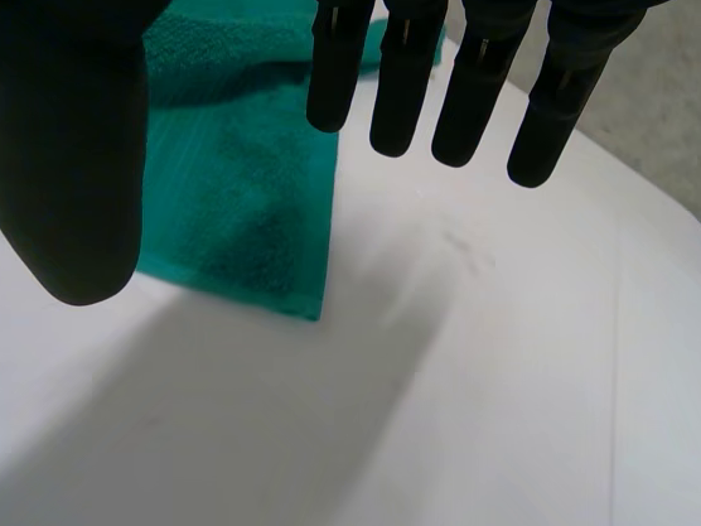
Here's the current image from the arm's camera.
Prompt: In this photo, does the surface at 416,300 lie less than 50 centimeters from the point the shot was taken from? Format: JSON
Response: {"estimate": true}

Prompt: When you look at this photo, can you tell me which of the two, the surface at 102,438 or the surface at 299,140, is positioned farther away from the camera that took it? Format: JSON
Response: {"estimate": "surface at 299,140"}

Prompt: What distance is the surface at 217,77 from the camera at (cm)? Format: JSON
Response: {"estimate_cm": 25.5}

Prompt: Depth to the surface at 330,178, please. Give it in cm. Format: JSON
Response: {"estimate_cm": 26.6}

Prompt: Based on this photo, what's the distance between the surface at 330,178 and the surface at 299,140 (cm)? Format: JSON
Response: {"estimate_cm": 2.9}

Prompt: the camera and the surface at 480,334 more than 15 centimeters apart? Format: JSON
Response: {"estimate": true}

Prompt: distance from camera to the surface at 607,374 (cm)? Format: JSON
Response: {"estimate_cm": 27.5}

